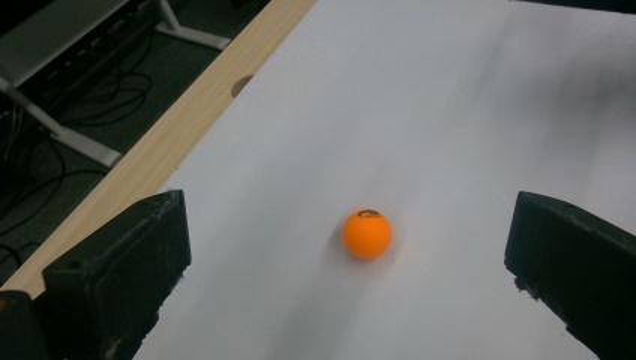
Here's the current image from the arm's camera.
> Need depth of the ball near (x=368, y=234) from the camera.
approx. 25.3 centimetres
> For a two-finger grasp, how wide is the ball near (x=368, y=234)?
approx. 4.0 centimetres
